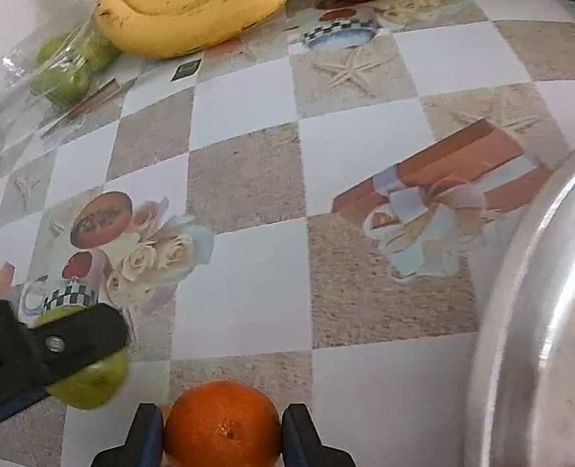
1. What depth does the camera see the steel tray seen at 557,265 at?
Approximately 12.5 centimeters.
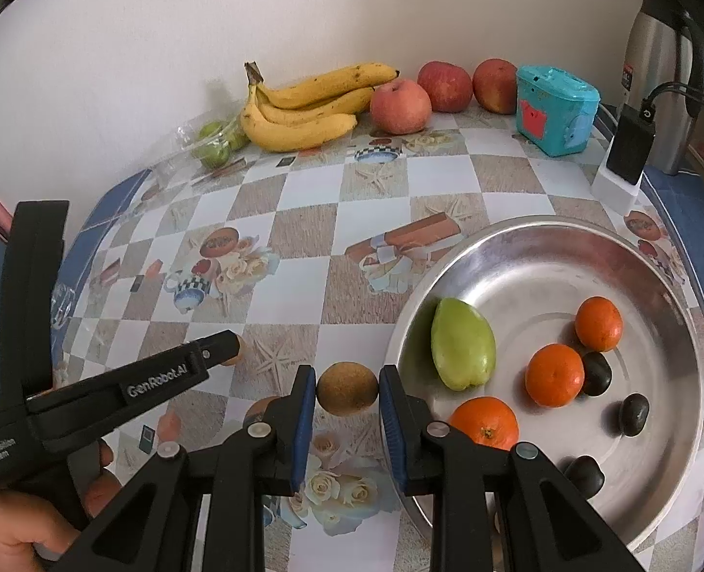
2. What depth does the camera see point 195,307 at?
Approximately 25.5 centimeters.
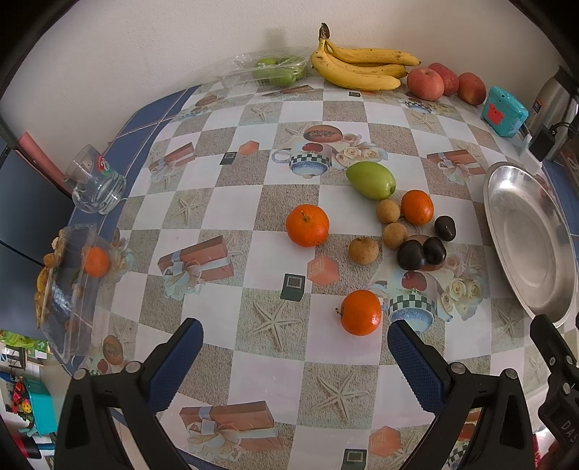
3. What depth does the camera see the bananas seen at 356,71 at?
Approximately 29.6 centimeters.
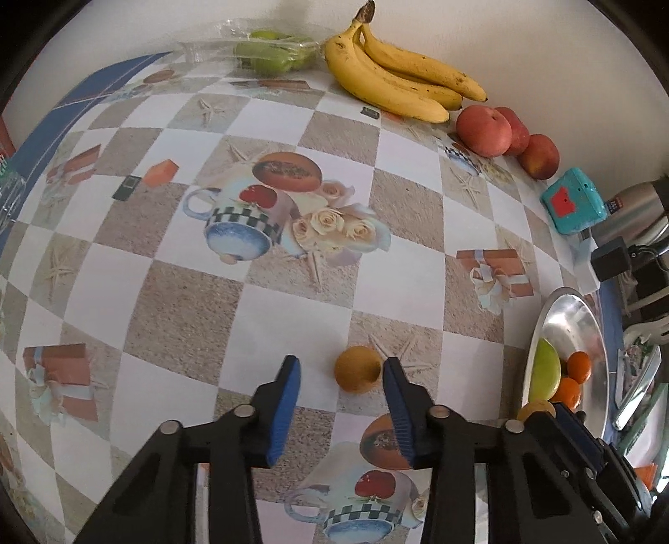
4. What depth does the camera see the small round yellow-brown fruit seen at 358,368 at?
Approximately 12.3 centimeters.
